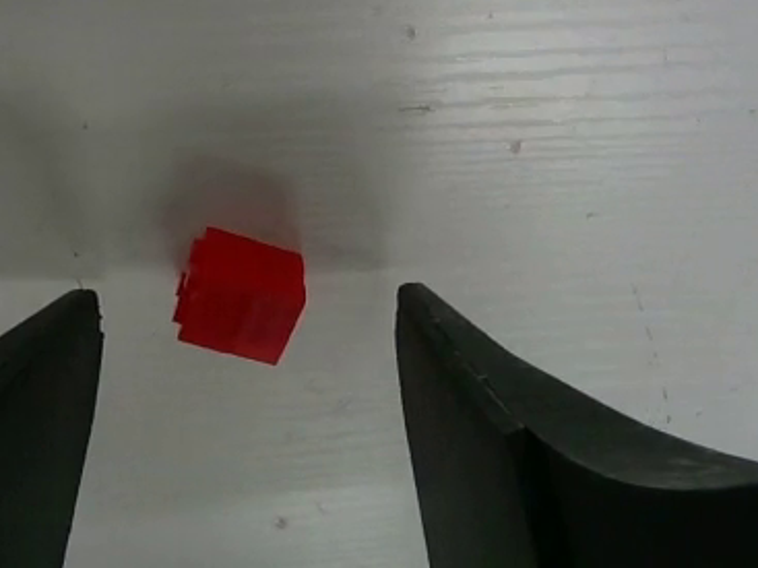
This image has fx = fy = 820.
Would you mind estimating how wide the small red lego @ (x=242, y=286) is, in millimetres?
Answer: It's about 22 mm across.
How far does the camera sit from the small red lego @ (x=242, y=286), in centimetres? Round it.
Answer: Maybe 14 cm.
